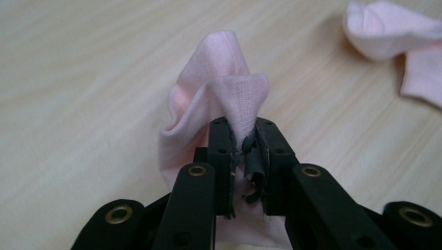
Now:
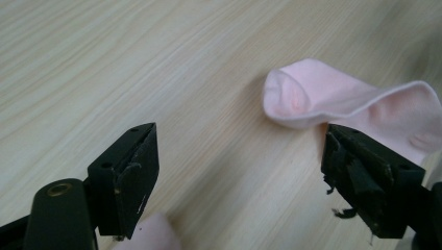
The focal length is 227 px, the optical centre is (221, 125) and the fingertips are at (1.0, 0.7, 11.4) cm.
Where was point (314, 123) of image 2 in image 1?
[394, 51]
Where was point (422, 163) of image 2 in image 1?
out of view
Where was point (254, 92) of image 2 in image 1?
[329, 28]
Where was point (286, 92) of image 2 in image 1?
[367, 17]
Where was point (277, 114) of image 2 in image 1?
[362, 32]
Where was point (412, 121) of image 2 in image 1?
out of view
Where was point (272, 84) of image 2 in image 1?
[355, 8]
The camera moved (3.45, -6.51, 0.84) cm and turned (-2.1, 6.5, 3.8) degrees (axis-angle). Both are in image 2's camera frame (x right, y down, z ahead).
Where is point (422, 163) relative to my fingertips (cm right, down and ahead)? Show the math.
In image 1: out of view, so can't triangulate
Estimated depth: about 18.8 cm
Right of the camera: about 16.9 cm
Down from the camera: about 3.2 cm
From the fingertips = (right, down, depth) - fingertips = (16.9, 3.2, 18.8) - (1.0, 0.7, 11.4) = (15.9, 2.5, 7.4) cm
Would closing now pinch that exact spot? no
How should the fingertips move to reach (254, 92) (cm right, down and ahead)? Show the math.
In image 1: (329, 28)
Lens distortion: small
Corrected for the turn = (329, 28) rotated by (2.1, -6.5, -3.8) degrees = (294, 17)
Shift in y = 17 - 92 = -75 px
Pixels from centre = 17 - 125 = -108 px
Depth = (focal length * move down - pixels from centre * move ahead) / shift = (227 * (-6.51) - (-108) * 0.84) / (-75) = (-1477.77 - (-90.72)) / (-75) = -1387.05 / (-75) = 18.5 cm
Right of the camera = (x - centre x) * depth / focal length = (254 - 221) * 18.5 / 227 = 2.7 cm
Down from the camera = (y - centre y) * depth / focal length = (92 - 125) * 18.5 / 227 = -2.7 cm
From the fingertips = (right, down, depth) - fingertips = (2.7, -2.7, 18.5) - (1.0, 0.7, 11.4) = (1.7, -3.4, 7.1) cm
Would closing now pinch that exact spot? no
